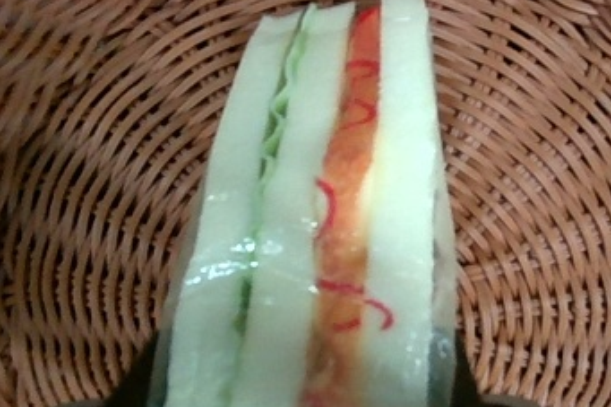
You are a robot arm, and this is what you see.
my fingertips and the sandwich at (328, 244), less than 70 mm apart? Yes
